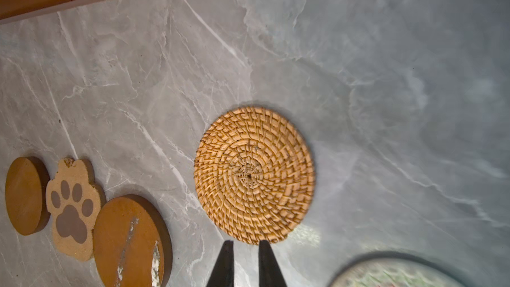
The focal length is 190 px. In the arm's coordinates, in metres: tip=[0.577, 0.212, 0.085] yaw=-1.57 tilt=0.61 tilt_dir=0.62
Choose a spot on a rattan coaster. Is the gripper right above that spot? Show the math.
Rattan coaster: pixel (253, 175)
Spot straight below the gripper: (276, 211)
Gap right in the picture ~ -0.020 m
Gap up in the picture ~ 0.026 m
Picture right, in the arm's axes = (cos(yaw), sin(yaw)) = (cos(-1.57), sin(-1.57)) = (0.001, -1.000)
Picture up, in the arm's axes = (-sin(yaw), cos(yaw)) = (1.000, 0.001)
Move = gap right * picture right + gap up * picture up = -0.020 * (0.001, -1.000) + 0.026 * (1.000, 0.001) = (0.026, 0.020) m
New position = tip + move = (0.577, 0.212) + (0.026, 0.020) = (0.603, 0.232) m
Length of the move = sqrt(0.026**2 + 0.020**2) = 0.033 m
Lined up (within 0.02 m)? 0.033 >= 0.02, so no
